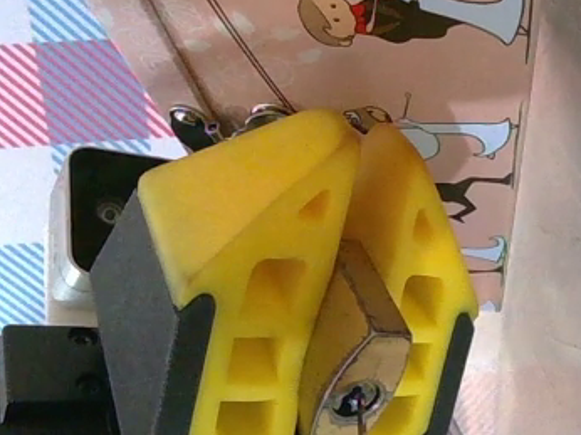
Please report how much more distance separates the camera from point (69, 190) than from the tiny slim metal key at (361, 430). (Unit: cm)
7.6 cm
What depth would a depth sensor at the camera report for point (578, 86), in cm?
26.6 cm
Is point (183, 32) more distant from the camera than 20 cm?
no
